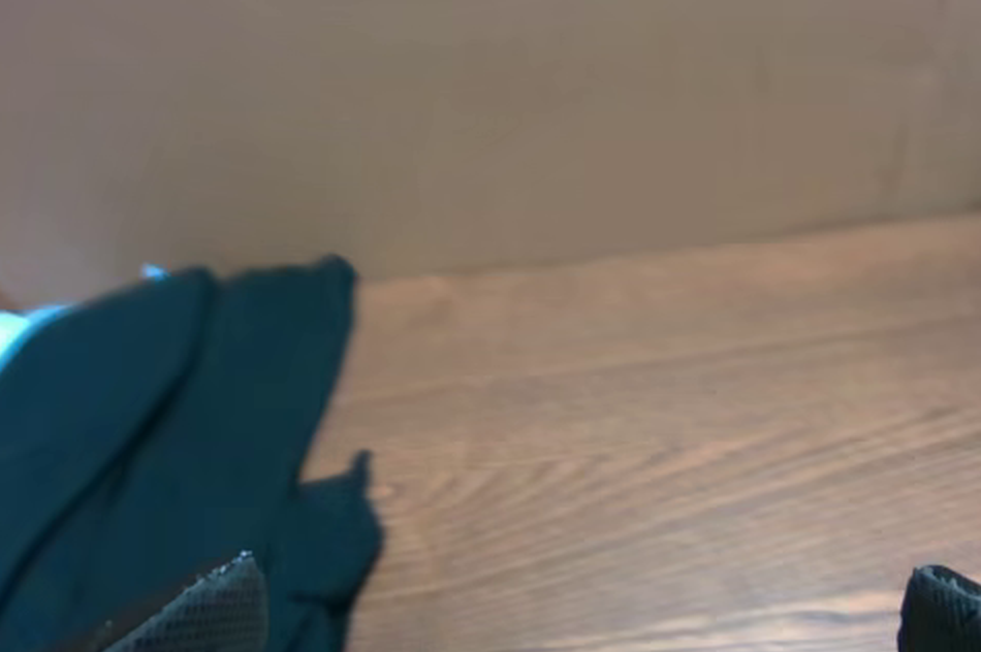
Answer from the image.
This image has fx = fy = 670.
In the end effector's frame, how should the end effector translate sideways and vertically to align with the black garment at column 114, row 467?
28.9 cm left, 16.9 cm down

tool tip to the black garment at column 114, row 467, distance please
42.5 cm

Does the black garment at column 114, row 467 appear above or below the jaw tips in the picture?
above

